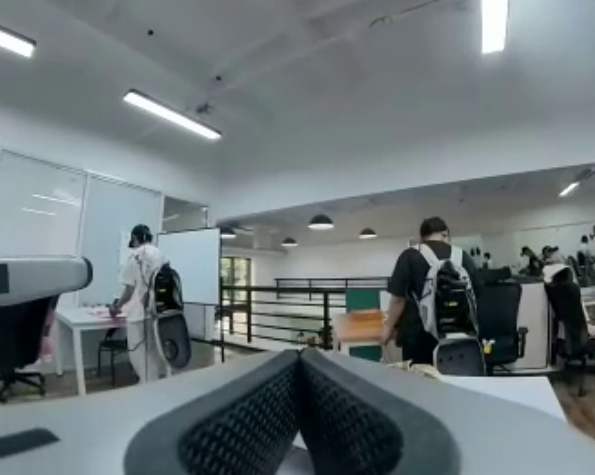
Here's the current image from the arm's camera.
From the lens, the spot at pixel (393, 59) is about 286 centimetres away.
Of the pair the spot at pixel (137, 310) and the spot at pixel (488, 68), the one farther out is the spot at pixel (488, 68).
The camera is separated from the spot at pixel (494, 37) by 148 centimetres.
The spot at pixel (499, 337) is at a depth of 216 centimetres.
The straight-line distance between the spot at pixel (494, 37) and the spot at pixel (215, 40) is 280 centimetres.
